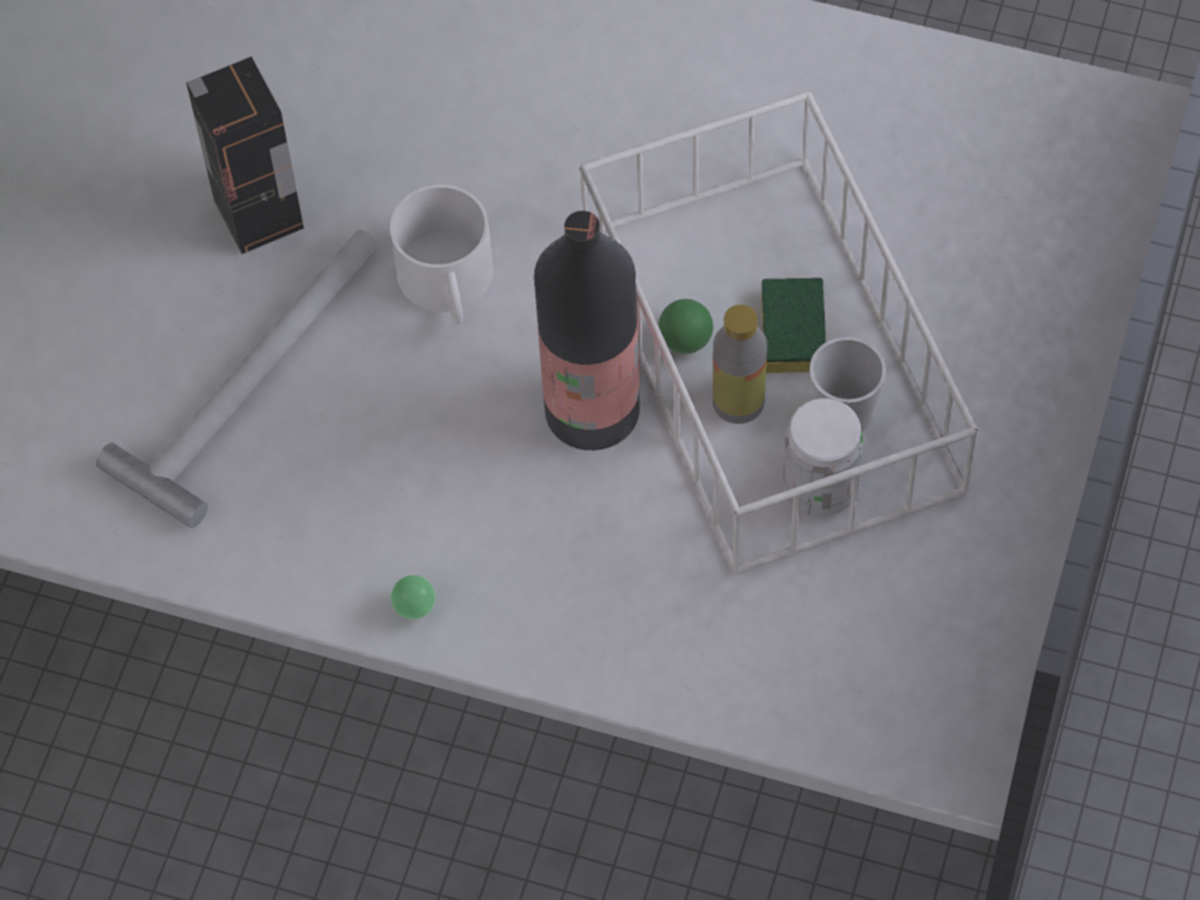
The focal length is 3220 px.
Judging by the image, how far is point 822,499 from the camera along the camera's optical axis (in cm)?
287.2

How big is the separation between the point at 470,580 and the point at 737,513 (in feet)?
0.870

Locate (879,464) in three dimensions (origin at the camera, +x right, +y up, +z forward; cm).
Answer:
(24.3, -1.3, 279.8)

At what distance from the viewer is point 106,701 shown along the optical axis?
12.169 ft

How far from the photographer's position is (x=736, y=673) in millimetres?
2834

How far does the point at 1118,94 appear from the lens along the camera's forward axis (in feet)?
10.244

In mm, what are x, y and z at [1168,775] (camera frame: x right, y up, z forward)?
(641, -367, 3631)

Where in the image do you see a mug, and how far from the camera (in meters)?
(442, 249), 3.051 meters

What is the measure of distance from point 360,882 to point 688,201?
3.144ft

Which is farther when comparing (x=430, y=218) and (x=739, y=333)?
(x=430, y=218)

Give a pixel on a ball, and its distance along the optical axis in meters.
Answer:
[686, 326], 2.952 meters

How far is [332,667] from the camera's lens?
3723 mm

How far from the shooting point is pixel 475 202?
299.0 cm

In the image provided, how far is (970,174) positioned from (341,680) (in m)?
1.052

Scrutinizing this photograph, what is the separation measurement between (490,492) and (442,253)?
0.260m

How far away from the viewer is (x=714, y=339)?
9.444 ft

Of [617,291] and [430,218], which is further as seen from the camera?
[430,218]

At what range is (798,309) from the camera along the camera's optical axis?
2983mm
